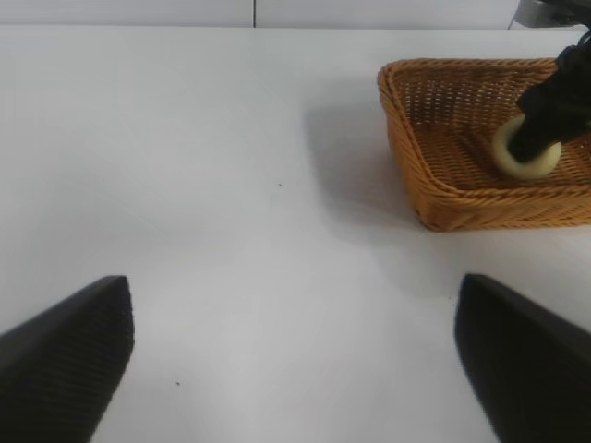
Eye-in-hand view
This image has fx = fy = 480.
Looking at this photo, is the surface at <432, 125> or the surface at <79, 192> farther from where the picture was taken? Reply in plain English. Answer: Probably the surface at <432, 125>.
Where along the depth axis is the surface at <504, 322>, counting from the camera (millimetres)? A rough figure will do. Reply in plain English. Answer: Approximately 101 millimeters.
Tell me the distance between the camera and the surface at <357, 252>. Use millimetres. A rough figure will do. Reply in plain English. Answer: About 447 millimeters from the camera.
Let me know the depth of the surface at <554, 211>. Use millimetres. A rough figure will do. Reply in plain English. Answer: Approximately 426 millimeters.
